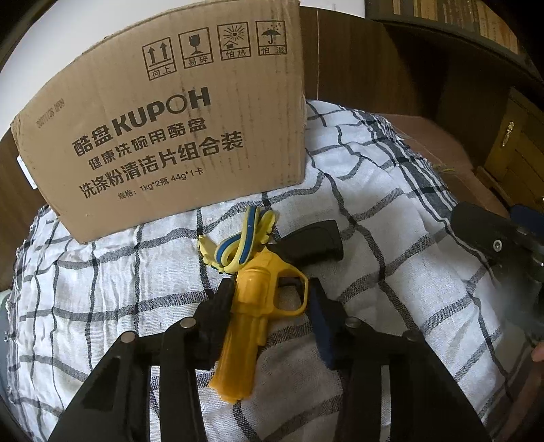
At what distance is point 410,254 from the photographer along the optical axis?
113mm

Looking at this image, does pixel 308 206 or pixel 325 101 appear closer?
pixel 308 206

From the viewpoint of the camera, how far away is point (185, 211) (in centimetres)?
16.2

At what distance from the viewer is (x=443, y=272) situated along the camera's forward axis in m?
0.102

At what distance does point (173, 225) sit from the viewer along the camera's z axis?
15.5 cm

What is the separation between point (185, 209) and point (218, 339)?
0.115 meters

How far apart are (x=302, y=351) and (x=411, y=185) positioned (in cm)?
18.1

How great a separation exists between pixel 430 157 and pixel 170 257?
364mm

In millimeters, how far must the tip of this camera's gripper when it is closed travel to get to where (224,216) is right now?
62

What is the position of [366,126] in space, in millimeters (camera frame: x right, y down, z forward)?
(137, -147, 245)

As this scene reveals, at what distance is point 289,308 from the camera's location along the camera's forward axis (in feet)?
0.359

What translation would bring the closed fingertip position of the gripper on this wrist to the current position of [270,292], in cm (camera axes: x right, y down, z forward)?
(0.1, -0.3, -2.4)

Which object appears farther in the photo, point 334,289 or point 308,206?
point 308,206

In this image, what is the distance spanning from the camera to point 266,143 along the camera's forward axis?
0.136 m

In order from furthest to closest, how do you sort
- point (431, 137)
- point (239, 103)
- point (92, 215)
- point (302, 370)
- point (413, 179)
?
point (431, 137), point (413, 179), point (92, 215), point (239, 103), point (302, 370)

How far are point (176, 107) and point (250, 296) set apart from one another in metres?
0.116

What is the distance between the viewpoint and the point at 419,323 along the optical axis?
0.298 ft

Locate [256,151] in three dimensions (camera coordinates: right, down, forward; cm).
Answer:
(-0.9, -5.5, 13.9)

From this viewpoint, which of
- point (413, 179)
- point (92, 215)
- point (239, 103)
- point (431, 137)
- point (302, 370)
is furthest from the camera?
point (431, 137)

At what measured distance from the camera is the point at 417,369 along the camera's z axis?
46 mm

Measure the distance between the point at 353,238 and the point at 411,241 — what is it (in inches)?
1.64

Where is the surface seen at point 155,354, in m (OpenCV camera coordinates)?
(-0.045, 0.049, 0.063)

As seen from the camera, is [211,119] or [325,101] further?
[325,101]

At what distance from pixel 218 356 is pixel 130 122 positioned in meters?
0.136

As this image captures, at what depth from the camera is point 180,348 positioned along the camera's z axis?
2.40 inches

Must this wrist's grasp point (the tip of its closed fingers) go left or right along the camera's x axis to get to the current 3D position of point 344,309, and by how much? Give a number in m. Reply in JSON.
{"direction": "right", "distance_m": 0.034}

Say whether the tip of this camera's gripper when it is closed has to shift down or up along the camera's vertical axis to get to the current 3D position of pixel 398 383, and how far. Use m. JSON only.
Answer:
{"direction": "down", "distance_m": 0.021}
